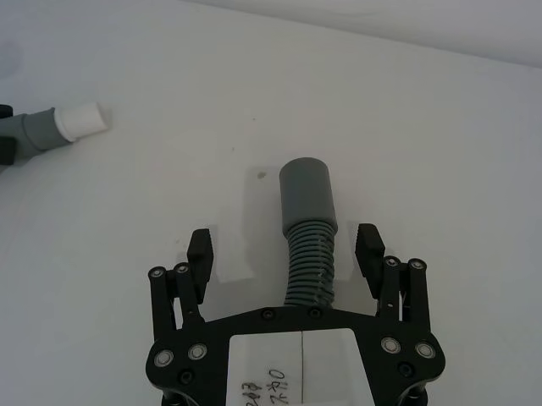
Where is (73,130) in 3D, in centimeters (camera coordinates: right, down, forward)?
(-13.8, -5.0, 22.8)

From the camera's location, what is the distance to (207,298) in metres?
0.175

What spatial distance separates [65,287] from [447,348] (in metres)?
0.202

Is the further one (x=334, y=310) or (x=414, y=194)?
(x=414, y=194)

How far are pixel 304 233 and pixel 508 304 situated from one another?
107mm

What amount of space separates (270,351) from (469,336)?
0.356 ft

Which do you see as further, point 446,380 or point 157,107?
point 157,107

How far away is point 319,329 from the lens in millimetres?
112

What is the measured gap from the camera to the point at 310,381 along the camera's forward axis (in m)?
0.094

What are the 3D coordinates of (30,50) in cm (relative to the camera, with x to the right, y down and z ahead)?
(-22.0, -13.8, 29.8)

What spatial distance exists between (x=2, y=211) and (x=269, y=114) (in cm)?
18.7

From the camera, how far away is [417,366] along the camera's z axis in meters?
0.100

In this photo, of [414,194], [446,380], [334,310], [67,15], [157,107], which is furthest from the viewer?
[67,15]

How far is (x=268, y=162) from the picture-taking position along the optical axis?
21.7 centimetres

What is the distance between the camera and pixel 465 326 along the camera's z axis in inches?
6.23

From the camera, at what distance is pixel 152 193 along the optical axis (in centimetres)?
21.2

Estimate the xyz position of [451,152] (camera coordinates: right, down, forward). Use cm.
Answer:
(11.3, -3.2, 20.8)

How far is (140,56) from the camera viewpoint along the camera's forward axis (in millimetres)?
283

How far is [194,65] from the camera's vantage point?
27.2cm

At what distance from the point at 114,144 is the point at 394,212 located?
0.192 metres

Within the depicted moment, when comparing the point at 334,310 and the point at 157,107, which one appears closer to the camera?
the point at 334,310

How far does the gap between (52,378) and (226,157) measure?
152 mm

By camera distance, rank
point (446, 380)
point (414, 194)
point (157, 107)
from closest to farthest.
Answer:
point (446, 380)
point (414, 194)
point (157, 107)
